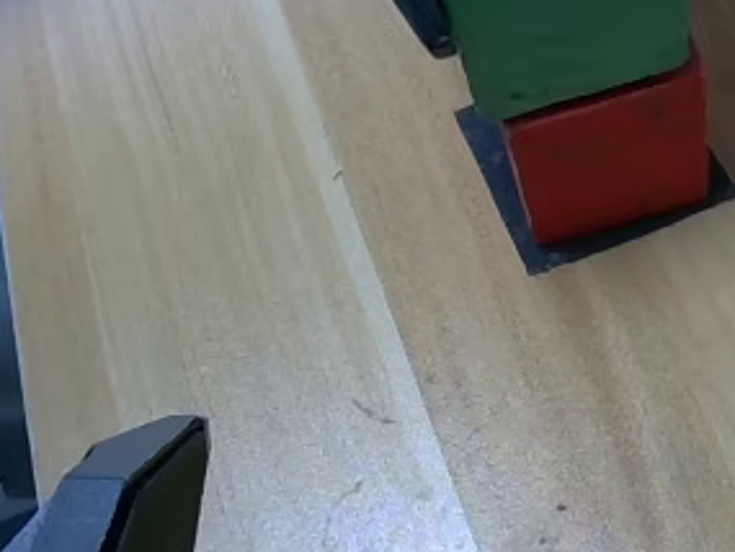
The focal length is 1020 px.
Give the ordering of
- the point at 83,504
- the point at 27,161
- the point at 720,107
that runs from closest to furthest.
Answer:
the point at 83,504 → the point at 720,107 → the point at 27,161

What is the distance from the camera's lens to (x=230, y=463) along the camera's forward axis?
217 mm

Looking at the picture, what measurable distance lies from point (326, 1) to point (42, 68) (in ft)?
0.28

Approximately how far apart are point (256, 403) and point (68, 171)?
99 millimetres

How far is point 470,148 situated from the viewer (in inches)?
9.74

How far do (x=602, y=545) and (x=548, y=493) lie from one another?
1.5 centimetres

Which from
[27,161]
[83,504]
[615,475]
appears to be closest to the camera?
[83,504]

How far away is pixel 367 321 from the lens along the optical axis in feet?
0.75

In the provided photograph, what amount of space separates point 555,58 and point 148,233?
0.399 ft

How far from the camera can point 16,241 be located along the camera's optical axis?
272mm

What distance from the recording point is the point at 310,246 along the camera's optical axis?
244mm

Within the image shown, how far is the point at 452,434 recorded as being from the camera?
8.07 inches

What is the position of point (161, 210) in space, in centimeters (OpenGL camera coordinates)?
(-5.2, 1.6, -26.5)

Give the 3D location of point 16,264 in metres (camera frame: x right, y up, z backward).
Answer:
(-0.090, 0.003, -0.268)

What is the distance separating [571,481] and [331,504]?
4.9 cm

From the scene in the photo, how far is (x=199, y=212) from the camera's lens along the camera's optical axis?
26.0 centimetres

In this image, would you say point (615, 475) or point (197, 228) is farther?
point (197, 228)

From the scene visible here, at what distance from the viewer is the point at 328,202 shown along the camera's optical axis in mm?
250

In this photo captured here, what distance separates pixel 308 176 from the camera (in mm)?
257

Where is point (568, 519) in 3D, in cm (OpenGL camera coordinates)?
(3.8, -4.6, -18.7)

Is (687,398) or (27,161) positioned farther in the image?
(27,161)

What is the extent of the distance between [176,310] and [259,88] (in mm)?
70
